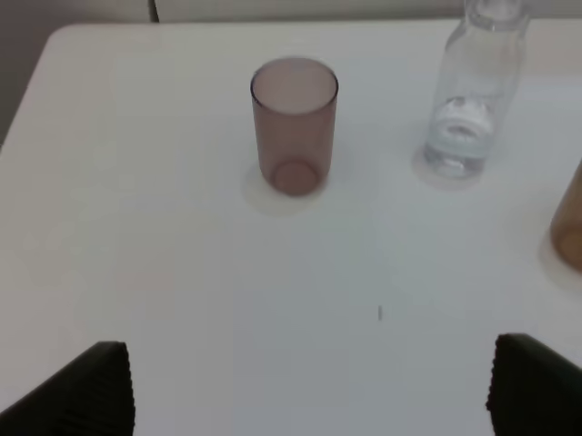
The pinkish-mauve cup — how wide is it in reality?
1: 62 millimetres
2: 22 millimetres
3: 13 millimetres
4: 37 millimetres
1: 62 millimetres

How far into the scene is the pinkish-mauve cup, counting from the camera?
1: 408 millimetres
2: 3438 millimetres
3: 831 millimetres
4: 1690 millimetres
1: 408 millimetres

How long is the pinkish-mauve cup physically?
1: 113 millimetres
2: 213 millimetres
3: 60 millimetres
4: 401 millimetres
1: 113 millimetres

